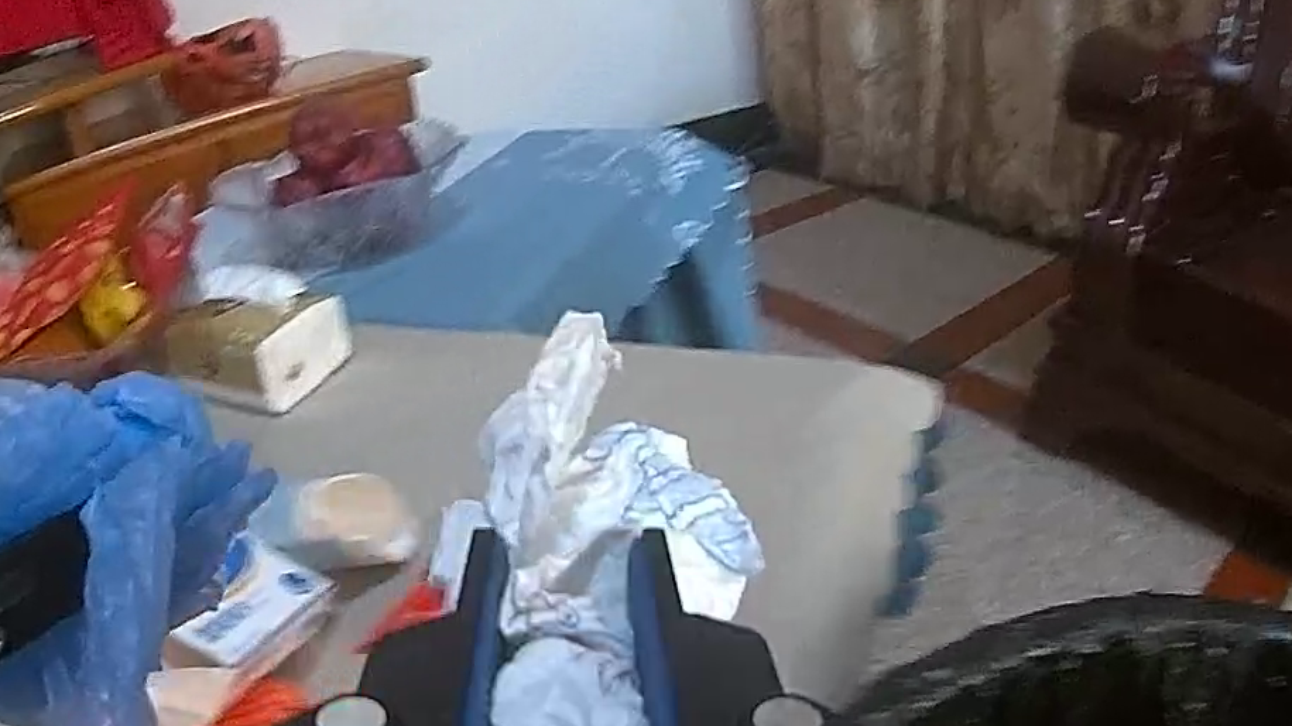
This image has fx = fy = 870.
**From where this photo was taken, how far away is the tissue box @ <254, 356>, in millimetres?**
Approx. 554 mm.

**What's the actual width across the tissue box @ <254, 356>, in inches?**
Approx. 2.9 in.

